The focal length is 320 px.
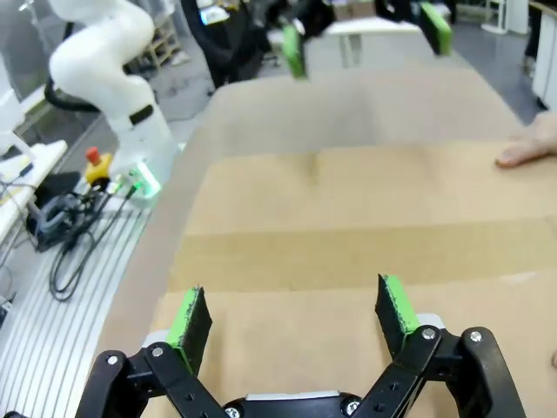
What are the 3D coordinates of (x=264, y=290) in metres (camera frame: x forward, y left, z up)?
(0.185, 0.009, -0.045)

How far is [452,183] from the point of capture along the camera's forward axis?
218mm

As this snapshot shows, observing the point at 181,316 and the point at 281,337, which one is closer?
the point at 181,316

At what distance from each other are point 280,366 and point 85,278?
57.3 centimetres

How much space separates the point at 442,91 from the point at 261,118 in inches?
14.05

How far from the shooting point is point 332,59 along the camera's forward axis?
263.4 cm

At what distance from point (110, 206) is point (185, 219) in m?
0.386

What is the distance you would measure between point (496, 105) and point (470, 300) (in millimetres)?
501

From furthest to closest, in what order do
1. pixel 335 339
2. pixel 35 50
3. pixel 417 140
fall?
pixel 35 50, pixel 417 140, pixel 335 339

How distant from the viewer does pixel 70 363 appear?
0.427m

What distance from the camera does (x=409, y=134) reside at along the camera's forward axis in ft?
1.449

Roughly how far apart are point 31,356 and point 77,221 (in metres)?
0.339

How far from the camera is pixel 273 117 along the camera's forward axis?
1.791ft

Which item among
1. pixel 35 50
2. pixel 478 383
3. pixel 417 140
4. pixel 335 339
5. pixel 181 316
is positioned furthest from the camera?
pixel 35 50

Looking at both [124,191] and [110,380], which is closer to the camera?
[110,380]

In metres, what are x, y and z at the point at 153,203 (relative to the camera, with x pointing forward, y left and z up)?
(0.641, 0.269, 0.027)

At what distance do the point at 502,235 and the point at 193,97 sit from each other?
2.967 metres

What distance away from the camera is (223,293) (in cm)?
18.8

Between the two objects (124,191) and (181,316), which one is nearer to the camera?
(181,316)

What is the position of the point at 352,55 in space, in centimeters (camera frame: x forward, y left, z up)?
(120.6, -31.0, 68.3)

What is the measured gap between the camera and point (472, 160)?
232 mm

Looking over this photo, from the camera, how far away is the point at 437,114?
0.470 m

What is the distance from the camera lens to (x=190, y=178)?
46.4cm
